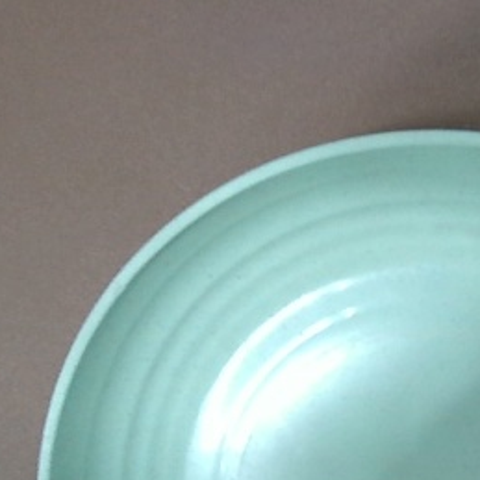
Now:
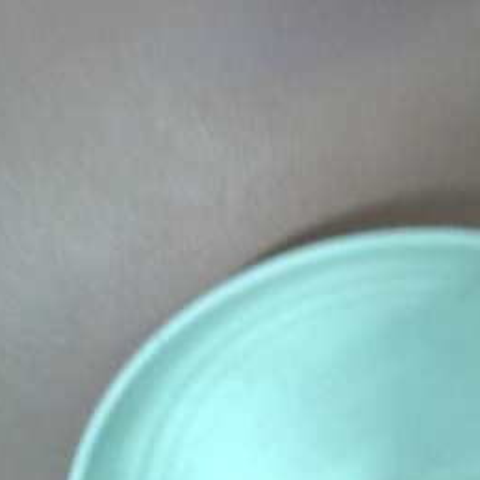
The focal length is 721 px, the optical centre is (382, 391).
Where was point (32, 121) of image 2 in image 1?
[15, 111]
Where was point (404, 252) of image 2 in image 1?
[362, 178]
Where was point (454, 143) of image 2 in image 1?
[415, 81]
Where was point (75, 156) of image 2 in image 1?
[54, 140]
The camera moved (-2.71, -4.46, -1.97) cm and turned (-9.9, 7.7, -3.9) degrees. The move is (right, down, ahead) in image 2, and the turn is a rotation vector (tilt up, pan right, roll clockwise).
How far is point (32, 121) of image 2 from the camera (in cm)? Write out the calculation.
In image 1: (15, 111)
Lens distortion: small
Without the rotation = (15, 111) rotated by (9.9, -7.7, 3.9) degrees = (-133, -112)
Disparity in y = -112 - 121 = -233 px
Pixels from centre = -112 - 391 = -503 px
Depth = (focal length × move down - pixels from centre × move ahead) / disparity = (721 × (-4.46) - (-503) × (-1.97)) / (-233) = (-3215.66 - 990.91) / (-233) = -4206.57 / (-233) = 18.1 cm
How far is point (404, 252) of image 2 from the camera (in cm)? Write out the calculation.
In image 1: (362, 178)
Lens distortion: small
Without the rotation = (362, 178) rotated by (9.9, -7.7, 3.9) degrees = (279, 26)
Disparity in y = 26 - 252 = -226 px
Pixels from centre = 26 - 391 = -365 px
Depth = (focal length × move down - pixels from centre × move ahead) / disparity = (721 × (-4.46) - (-365) × (-1.97)) / (-226) = (-3215.66 - 719.05) / (-226) = -3934.71 / (-226) = 17.4 cm
